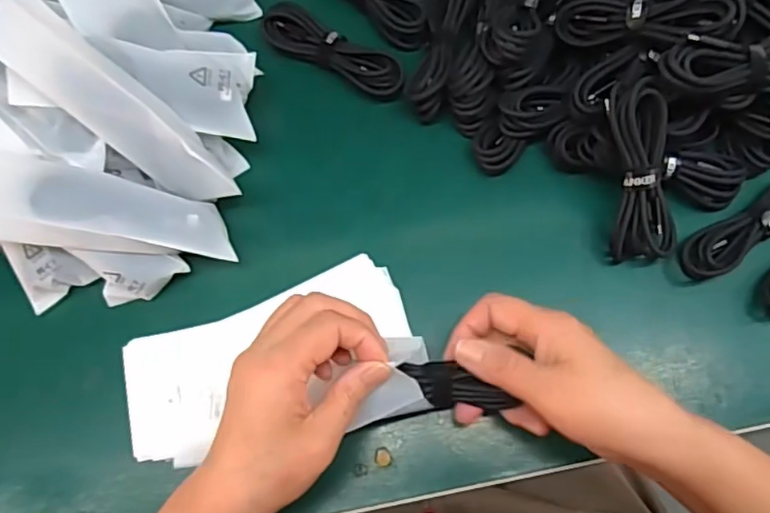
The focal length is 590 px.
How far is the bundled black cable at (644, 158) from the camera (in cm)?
37.4
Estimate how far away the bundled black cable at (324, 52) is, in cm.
42.9
